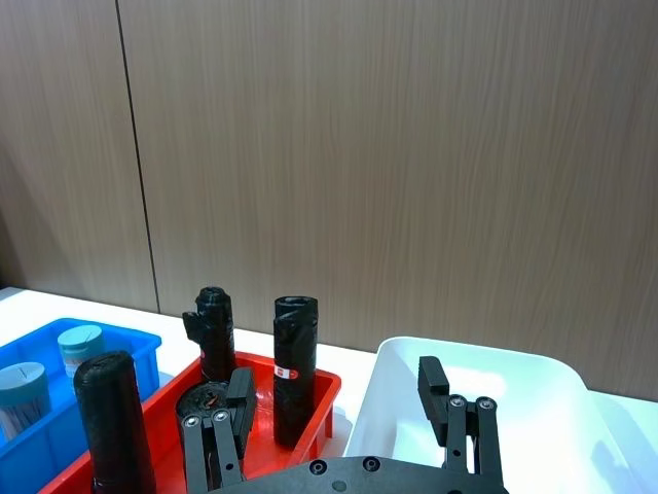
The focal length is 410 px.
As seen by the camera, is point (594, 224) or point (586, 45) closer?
point (586, 45)

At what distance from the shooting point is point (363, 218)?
57.7 cm

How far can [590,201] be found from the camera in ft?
1.584

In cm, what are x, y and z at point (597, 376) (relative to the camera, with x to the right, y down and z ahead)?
(36.5, 17.3, 54.1)

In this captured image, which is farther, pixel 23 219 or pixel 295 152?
pixel 23 219

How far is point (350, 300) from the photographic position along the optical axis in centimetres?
62.2

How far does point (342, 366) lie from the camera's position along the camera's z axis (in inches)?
23.82

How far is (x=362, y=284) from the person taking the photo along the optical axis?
60.8 centimetres

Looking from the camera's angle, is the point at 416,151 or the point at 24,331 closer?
the point at 416,151

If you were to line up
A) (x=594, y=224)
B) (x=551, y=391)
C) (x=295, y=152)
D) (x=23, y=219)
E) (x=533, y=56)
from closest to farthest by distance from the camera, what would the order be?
(x=551, y=391) < (x=533, y=56) < (x=594, y=224) < (x=295, y=152) < (x=23, y=219)

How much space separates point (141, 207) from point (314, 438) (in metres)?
0.505

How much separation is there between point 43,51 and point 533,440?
2.921 feet

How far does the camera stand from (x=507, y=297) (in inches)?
21.58

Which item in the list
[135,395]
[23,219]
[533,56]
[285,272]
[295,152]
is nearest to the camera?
[135,395]

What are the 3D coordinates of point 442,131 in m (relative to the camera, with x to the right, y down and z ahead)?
(0.146, -0.147, 0.511)

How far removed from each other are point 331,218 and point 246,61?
0.821ft

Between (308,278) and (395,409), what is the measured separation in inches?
9.62

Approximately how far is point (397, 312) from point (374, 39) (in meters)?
0.374

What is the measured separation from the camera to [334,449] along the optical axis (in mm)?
449

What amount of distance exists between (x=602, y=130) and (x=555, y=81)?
0.253 ft

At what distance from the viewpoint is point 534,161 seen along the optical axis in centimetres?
48.9

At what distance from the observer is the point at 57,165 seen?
71.6cm

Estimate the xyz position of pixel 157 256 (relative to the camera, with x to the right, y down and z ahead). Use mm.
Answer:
(-298, 16, 711)
